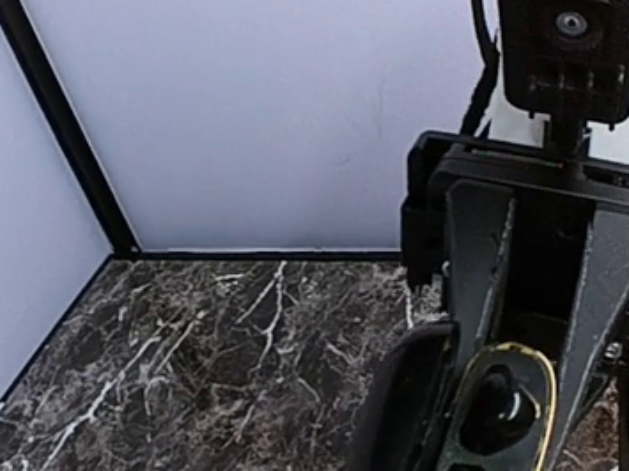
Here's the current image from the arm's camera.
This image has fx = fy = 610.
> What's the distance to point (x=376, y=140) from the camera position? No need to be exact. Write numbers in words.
Seventy-three centimetres.
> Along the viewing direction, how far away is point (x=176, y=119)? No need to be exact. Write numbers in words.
Eighty centimetres.
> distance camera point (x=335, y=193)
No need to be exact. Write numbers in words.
Eighty centimetres.
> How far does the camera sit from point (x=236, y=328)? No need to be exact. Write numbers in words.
Seventy-one centimetres.
